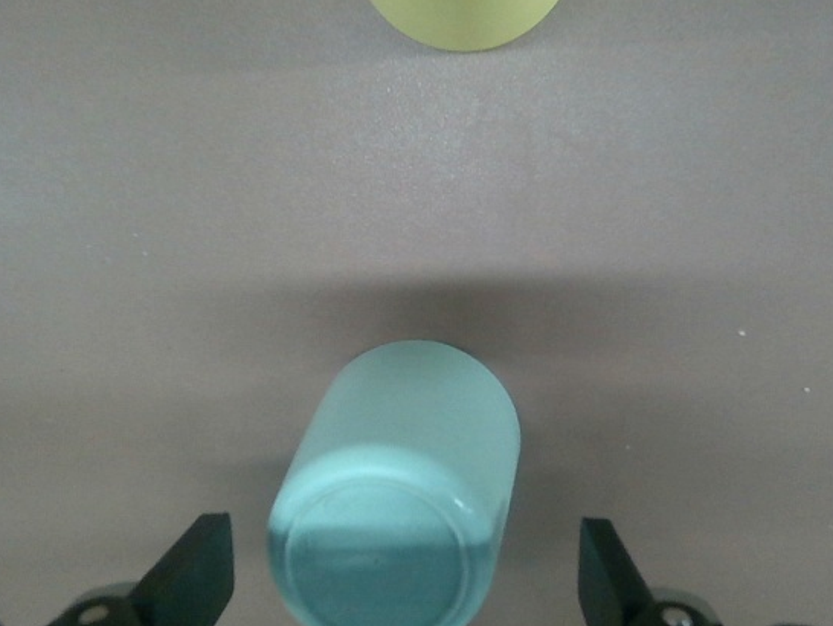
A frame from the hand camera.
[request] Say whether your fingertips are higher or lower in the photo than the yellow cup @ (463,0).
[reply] Lower.
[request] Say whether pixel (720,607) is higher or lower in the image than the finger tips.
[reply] Lower.
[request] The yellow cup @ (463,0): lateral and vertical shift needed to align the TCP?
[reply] 14mm right, 148mm up.
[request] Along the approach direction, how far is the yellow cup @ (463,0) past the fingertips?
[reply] Approximately 18mm.
